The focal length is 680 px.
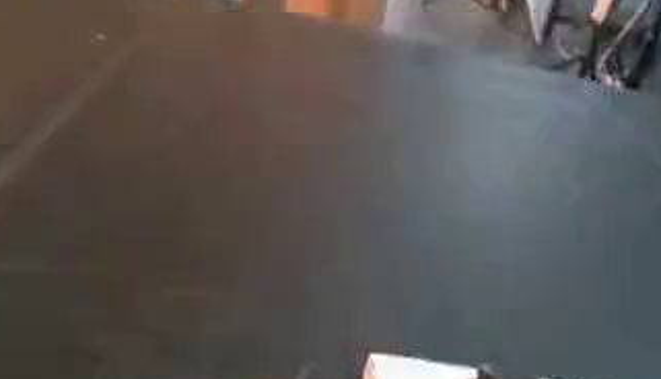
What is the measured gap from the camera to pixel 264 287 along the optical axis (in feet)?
0.89

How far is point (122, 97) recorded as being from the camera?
14.97 inches

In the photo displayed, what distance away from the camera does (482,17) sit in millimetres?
3359

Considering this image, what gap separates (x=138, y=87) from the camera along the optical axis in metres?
0.39

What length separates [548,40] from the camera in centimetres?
317.1

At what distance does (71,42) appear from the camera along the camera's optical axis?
0.43 metres

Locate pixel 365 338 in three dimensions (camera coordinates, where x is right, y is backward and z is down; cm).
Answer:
(1.4, -25.6, 5.7)

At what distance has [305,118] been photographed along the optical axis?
39.5 centimetres

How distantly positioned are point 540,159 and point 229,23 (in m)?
0.24

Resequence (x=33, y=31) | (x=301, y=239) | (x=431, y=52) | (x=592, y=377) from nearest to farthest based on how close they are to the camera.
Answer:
1. (x=592, y=377)
2. (x=301, y=239)
3. (x=33, y=31)
4. (x=431, y=52)

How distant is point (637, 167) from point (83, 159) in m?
0.32

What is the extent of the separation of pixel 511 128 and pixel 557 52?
9.301 feet

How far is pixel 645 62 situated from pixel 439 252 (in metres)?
2.14

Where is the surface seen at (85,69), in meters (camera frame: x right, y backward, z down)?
(-0.140, -0.401, -0.068)

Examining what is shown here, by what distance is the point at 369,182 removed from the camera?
34.9 centimetres

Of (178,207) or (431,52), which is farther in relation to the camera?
(431,52)

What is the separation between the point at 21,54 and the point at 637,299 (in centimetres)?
35.6

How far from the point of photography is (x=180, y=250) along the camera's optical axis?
11.06 inches

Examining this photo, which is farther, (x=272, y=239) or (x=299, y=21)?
(x=299, y=21)

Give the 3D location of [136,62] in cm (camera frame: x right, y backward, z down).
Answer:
(-11.6, -42.0, -7.5)

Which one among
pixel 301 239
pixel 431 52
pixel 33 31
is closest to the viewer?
pixel 301 239

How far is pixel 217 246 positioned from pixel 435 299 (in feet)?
0.31

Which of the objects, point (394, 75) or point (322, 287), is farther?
point (394, 75)
